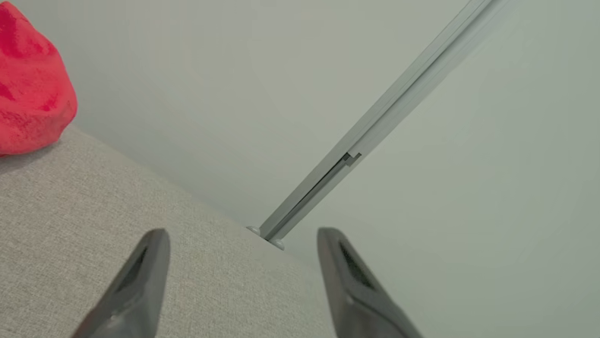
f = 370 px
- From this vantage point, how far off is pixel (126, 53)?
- Roughly 63.2 centimeters
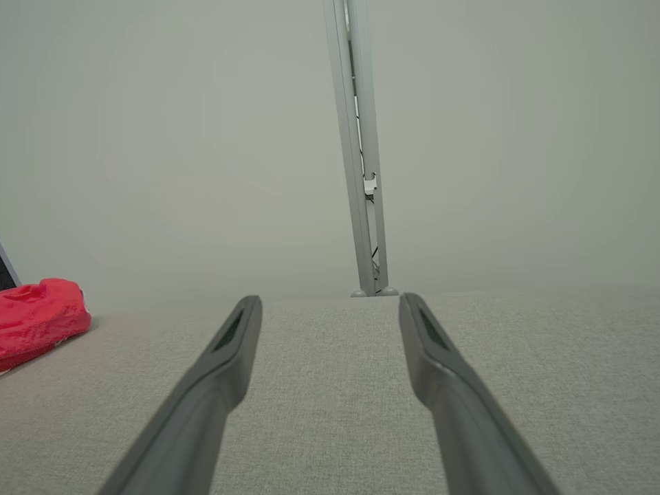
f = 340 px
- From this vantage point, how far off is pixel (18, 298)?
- Roughly 53.0 centimeters
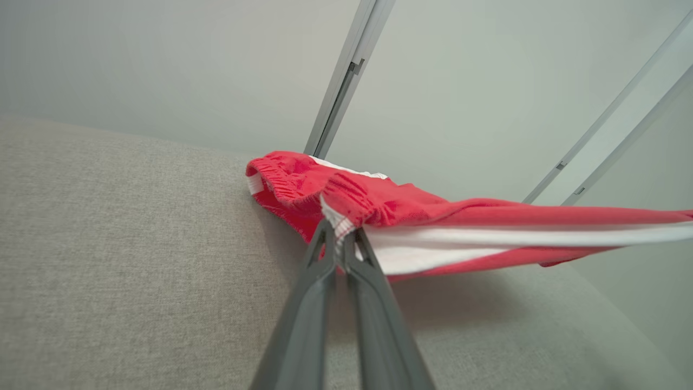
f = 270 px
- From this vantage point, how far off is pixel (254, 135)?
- Roughly 60.1 centimeters
